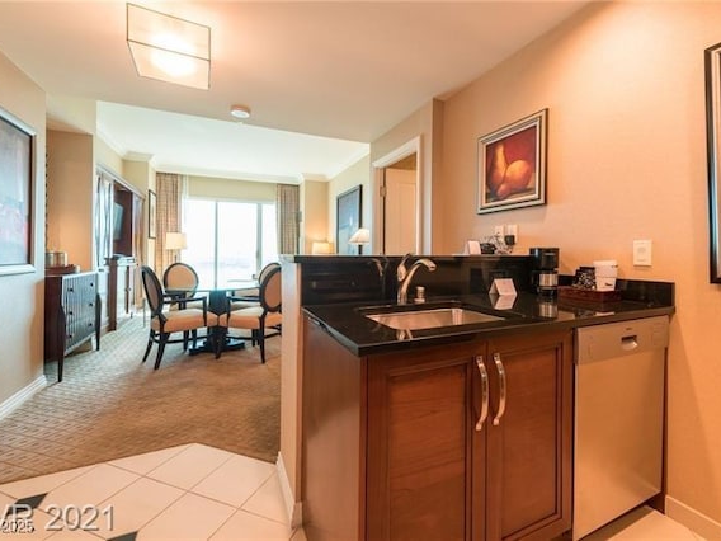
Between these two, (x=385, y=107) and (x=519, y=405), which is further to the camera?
(x=385, y=107)

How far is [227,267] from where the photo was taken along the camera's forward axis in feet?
24.5

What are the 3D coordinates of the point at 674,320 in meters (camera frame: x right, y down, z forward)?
(1.32, 0.21, 1.43)

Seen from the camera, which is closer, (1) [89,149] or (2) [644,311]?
(2) [644,311]

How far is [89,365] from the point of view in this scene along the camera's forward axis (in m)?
3.35

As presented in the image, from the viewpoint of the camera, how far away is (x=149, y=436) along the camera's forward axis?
212 centimetres

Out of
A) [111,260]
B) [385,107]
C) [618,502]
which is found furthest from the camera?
[111,260]

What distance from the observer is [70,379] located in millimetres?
2998

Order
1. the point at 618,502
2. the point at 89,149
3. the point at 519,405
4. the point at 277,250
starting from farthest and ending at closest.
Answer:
the point at 277,250 → the point at 89,149 → the point at 618,502 → the point at 519,405

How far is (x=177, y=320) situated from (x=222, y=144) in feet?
10.1

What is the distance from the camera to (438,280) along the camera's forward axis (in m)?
1.75

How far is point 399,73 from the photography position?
2.40m

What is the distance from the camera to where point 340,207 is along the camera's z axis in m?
6.51

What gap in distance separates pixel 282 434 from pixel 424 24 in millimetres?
2312

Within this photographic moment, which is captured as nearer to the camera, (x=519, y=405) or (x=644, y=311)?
(x=519, y=405)

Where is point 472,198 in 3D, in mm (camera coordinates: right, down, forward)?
(835, -532, 2553)

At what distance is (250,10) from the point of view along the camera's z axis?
182 cm

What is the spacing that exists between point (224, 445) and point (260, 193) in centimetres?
616

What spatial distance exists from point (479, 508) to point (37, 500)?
188 cm

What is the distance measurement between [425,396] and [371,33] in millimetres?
1984

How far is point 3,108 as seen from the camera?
2.32 meters

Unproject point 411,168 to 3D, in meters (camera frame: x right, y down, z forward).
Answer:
(0.59, -1.17, 3.97)

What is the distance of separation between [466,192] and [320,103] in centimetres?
142
